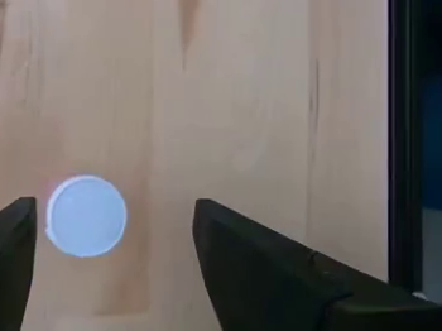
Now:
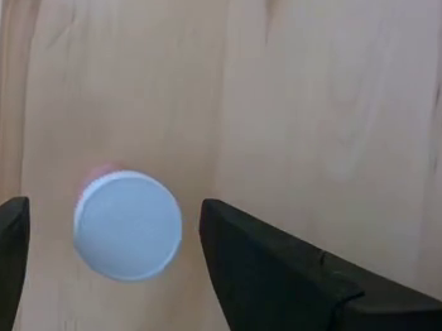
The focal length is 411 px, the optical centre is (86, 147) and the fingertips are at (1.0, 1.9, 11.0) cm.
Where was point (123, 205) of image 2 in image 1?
[83, 202]
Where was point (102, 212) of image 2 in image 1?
[69, 207]
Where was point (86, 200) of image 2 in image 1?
[54, 201]
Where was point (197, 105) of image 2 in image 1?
[134, 119]
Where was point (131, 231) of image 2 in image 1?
[91, 220]
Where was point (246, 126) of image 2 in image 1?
[173, 133]
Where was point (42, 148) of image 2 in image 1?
[9, 162]
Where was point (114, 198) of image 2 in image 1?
[76, 198]
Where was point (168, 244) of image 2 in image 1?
[116, 231]
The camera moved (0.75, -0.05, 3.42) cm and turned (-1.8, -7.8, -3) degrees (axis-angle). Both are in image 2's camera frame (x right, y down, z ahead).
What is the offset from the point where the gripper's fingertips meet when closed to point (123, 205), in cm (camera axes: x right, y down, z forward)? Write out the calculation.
Same point in image 1: (83, 202)
Lens distortion: small
Without the rotation = (83, 202) rotated by (1.8, 7.8, 3) degrees = (137, 191)
Parallax in x = 137 - 123 = 14 px
Pixels from centre = 137 - 86 = 51 px
Depth = (focal length · move right - pixels from centre · move ahead) / parallax = (411 · 0.75 - 51 · 3.42) / 14 = (308.25 - 174.42) / 14 = 133.83 / 14 = 9.6 cm
Right of the camera = (x - centre x) · depth / focal length = (123 - 86) · 9.6 / 411 = 0.9 cm
Down from the camera = (y - centre y) · depth / focal length = (205 - 147) · 9.6 / 411 = 1.4 cm
Offset = (right, down, depth) - fingertips = (0.9, 1.4, 9.6) - (1.0, 1.9, 11.0) = (-0.1, -0.5, -1.4) cm
Between the fingers? maybe
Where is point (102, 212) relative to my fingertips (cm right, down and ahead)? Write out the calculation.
Same point in image 1: (69, 207)
Lens distortion: small
Without the rotation = (69, 207) rotated by (1.8, 7.8, 3) degrees = (122, 195)
Parallax in x = 122 - 102 = 20 px
Pixels from centre = 122 - 86 = 36 px
Depth = (focal length · move right - pixels from centre · move ahead) / parallax = (411 · 0.75 - 36 · 3.42) / 20 = (308.25 - 123.12) / 20 = 185.13 / 20 = 9.3 cm
Right of the camera = (x - centre x) · depth / focal length = (102 - 86) · 9.3 / 411 = 0.4 cm
Down from the camera = (y - centre y) · depth / focal length = (212 - 147) · 9.3 / 411 = 1.5 cm
Offset = (right, down, depth) - fingertips = (0.4, 1.5, 9.3) - (1.0, 1.9, 11.0) = (-0.6, -0.4, -1.7) cm
Between the fingers? yes
